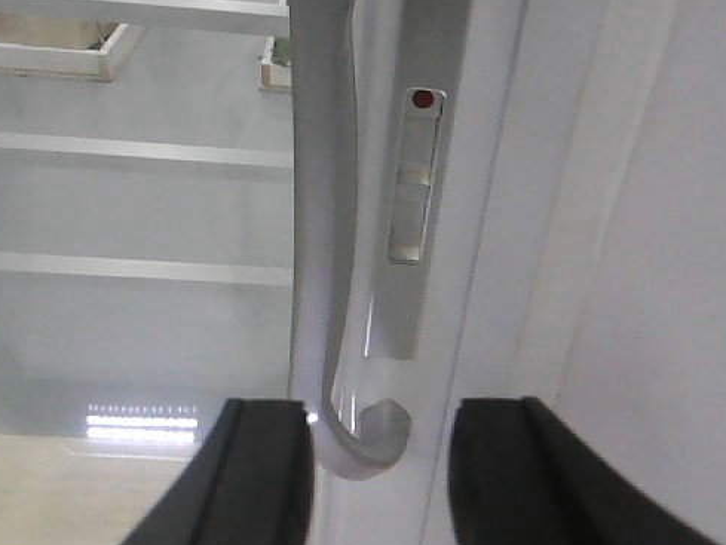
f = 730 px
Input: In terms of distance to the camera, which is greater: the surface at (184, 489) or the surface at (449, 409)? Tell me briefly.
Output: The surface at (449, 409), I'd say.
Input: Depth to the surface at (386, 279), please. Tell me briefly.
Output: 36.0 centimetres or so.
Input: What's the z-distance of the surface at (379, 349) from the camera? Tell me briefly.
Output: I'd estimate 38.8 centimetres.
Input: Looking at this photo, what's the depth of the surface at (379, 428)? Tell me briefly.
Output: Around 39.8 centimetres.
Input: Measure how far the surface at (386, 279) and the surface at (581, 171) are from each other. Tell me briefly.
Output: It's about 10.4 centimetres.
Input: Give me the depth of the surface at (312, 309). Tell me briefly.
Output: It's about 30.9 centimetres away.
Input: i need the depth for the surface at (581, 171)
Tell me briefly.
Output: It's about 33.1 centimetres away.
